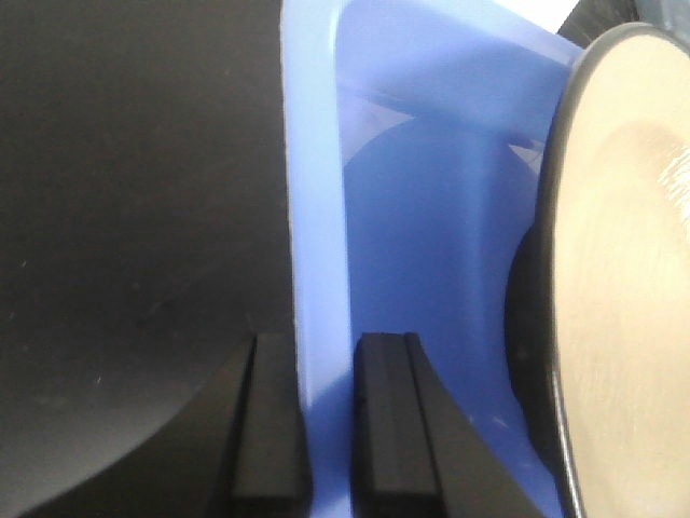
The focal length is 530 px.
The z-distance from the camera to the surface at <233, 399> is 8.1 cm.
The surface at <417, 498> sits 6.6 cm from the camera.
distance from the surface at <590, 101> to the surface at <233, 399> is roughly 13.9 cm
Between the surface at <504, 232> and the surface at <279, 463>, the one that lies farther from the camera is the surface at <504, 232>.
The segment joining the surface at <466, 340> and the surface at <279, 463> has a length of 13.1 cm.
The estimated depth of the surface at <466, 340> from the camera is 19.3 cm.
